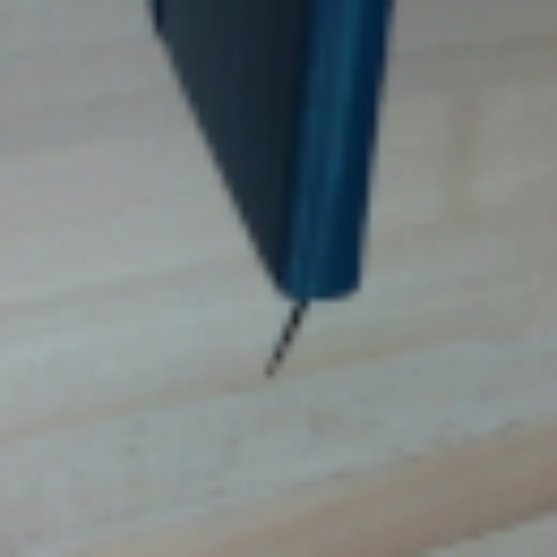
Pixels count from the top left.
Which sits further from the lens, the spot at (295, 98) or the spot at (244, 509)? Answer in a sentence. The spot at (244, 509) is more distant.
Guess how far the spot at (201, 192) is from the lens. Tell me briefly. 35.1 cm or so.
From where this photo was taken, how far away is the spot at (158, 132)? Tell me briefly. 34.1 cm from the camera.
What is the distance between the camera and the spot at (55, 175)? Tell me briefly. Looks like 33.5 cm.
